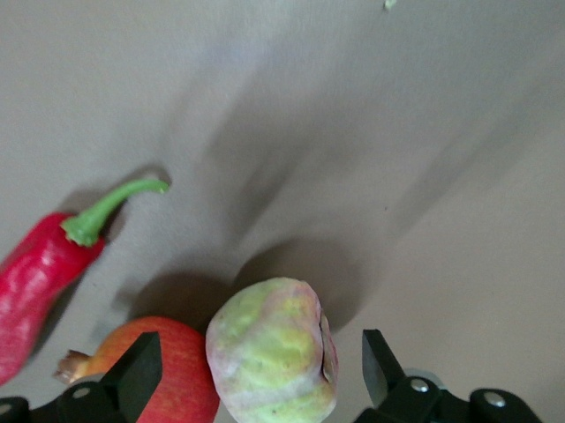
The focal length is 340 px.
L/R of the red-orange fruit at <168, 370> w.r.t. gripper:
left
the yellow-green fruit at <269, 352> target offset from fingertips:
4 mm to the right; 3 mm down; 9 mm back
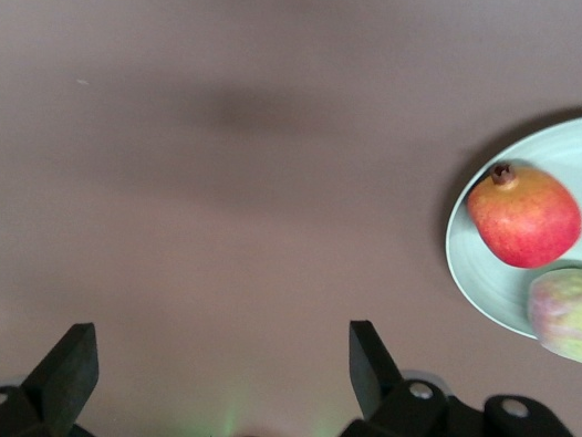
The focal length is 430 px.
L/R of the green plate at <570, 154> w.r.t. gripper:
right
